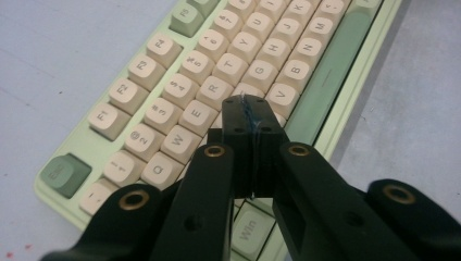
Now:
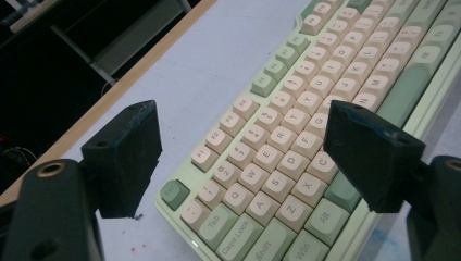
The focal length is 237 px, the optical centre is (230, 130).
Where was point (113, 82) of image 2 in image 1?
out of view
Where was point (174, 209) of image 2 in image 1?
[68, 196]
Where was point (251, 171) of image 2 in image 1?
[178, 136]
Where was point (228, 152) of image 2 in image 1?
[144, 112]
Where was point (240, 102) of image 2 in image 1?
[157, 43]
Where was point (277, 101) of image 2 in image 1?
[207, 43]
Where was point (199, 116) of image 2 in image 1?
[97, 62]
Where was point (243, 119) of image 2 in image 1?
[161, 65]
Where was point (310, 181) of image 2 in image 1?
hidden
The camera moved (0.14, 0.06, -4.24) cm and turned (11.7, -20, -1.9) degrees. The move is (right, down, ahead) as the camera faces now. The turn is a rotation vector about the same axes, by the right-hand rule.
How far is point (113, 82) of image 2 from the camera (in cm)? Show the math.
Same point in image 1: out of view, so can't triangulate
Depth ≈ 153.2 cm
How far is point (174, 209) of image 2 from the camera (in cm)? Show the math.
Same point in image 1: (68, 196)
Lens distortion: small
Corrected for the turn = (68, 196) rotated by (-11.7, 20, 1.9) degrees = (160, 233)
Parallax in y = 233 - 209 = 24 px
Pixels from centre = 233 - 130 = 103 px
Depth = (focal length × move down - pixels from centre × move ahead) / parallax = (237 × 0.06 - 103 × (-4.24)) / 24 = (14.22 - (-436.72)) / 24 = 450.94 / 24 = 18.8 cm
